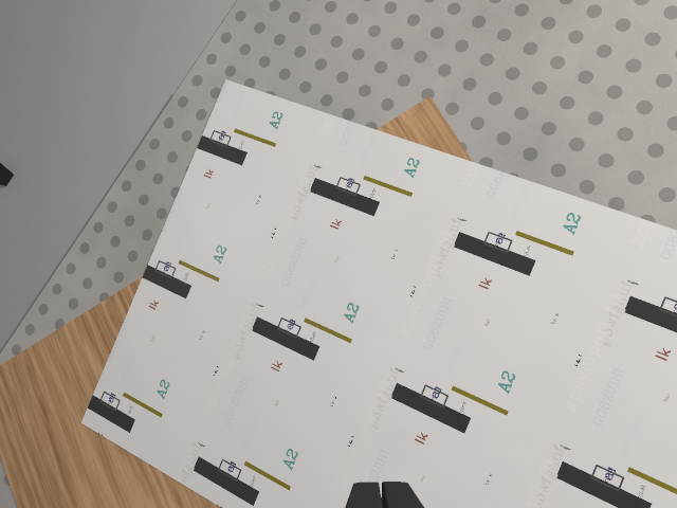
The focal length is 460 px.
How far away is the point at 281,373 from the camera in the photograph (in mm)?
236

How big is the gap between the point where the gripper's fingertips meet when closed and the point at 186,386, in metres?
0.168

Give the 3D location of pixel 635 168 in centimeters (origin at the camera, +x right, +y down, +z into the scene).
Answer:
(13.6, -3.9, 21.0)

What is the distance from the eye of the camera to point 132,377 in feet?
0.835

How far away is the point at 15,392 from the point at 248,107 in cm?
21.5

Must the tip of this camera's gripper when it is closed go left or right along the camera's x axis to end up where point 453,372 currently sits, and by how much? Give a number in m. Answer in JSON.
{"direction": "right", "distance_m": 0.045}

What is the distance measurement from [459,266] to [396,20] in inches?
5.26

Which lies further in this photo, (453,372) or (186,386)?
(186,386)

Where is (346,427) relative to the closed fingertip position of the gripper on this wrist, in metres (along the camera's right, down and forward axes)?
(-0.006, 0.029, 0.120)

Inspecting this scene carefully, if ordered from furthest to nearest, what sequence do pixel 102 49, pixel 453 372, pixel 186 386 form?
pixel 102 49, pixel 186 386, pixel 453 372

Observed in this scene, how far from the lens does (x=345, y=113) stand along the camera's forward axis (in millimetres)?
244

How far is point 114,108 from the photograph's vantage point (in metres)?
1.239

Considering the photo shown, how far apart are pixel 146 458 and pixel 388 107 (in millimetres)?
227

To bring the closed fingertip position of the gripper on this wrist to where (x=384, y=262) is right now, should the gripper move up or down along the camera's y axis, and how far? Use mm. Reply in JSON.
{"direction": "up", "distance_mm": 51}

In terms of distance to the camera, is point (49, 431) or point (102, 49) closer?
point (49, 431)

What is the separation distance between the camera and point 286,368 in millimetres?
236

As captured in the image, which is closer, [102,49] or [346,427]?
[346,427]

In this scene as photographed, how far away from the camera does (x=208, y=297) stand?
249 millimetres

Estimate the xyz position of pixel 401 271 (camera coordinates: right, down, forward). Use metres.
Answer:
(0.031, 0.009, 0.228)

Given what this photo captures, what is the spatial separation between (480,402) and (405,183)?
0.111 meters

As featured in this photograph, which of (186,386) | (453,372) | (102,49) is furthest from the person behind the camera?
(102,49)

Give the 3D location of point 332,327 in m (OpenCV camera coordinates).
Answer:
(-0.003, 0.037, 0.233)

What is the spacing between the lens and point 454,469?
0.213 meters

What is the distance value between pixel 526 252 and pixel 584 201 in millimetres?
35

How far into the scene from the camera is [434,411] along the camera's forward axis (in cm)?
21.8

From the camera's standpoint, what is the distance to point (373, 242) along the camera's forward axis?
233 millimetres

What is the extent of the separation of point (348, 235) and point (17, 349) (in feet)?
0.691
